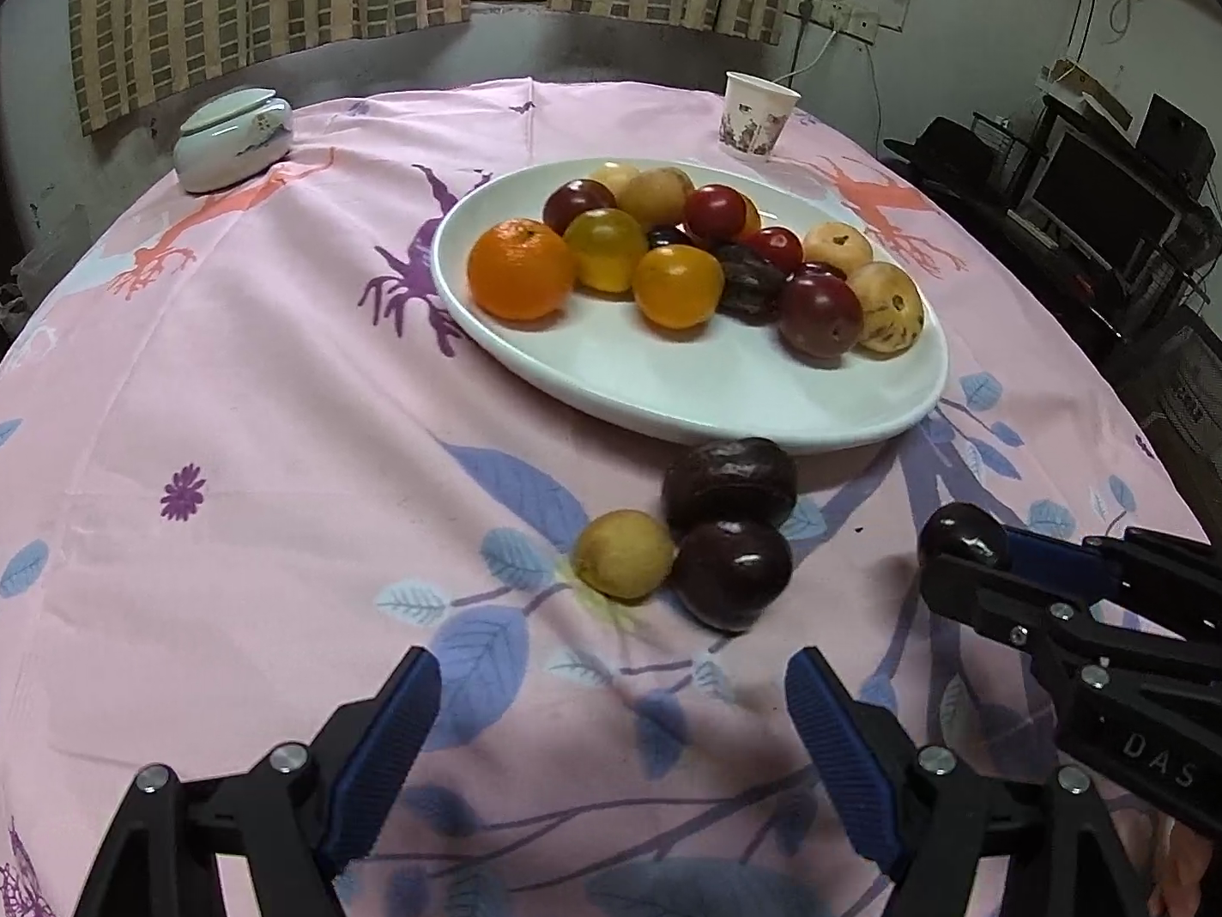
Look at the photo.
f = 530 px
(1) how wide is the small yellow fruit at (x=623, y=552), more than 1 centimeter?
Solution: yes
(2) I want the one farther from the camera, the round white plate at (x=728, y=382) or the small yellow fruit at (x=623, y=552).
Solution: the round white plate
